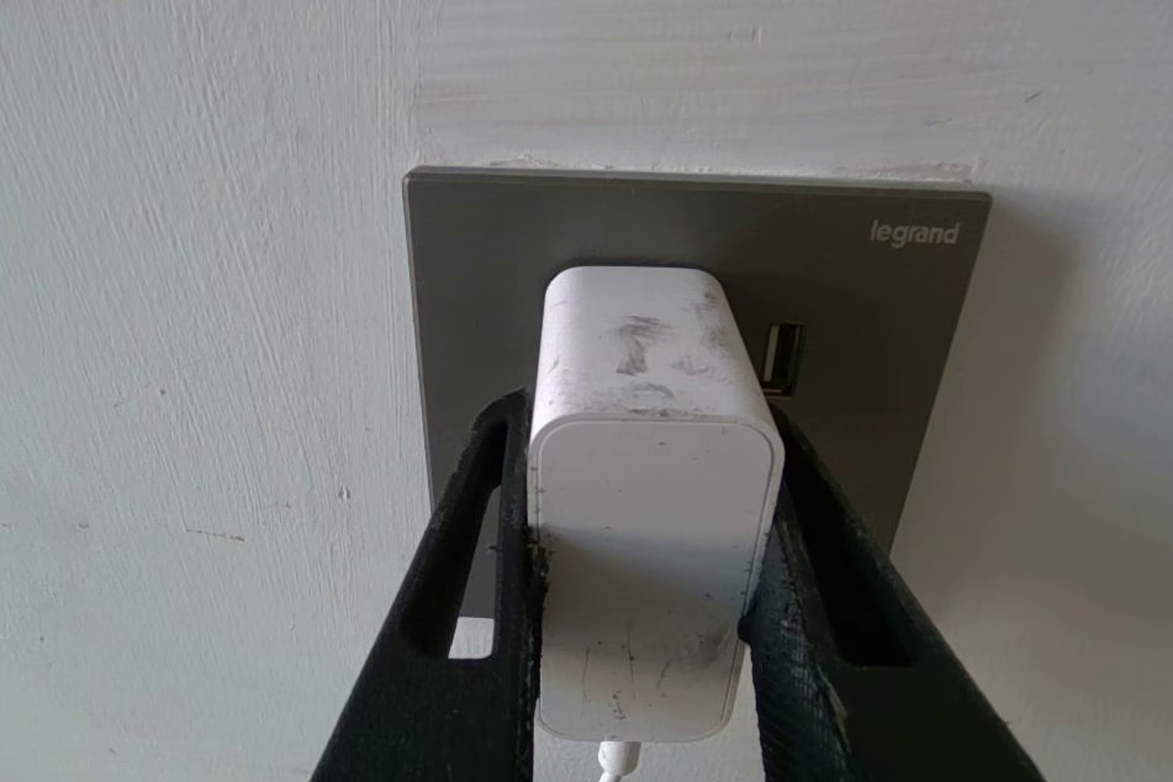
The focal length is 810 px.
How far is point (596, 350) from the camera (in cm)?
10.4
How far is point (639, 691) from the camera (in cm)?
11.4
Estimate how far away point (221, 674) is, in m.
0.198
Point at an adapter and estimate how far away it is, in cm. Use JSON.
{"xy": [653, 493], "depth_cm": 9.6}
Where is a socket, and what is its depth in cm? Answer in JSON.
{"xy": [883, 320], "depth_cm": 13.2}
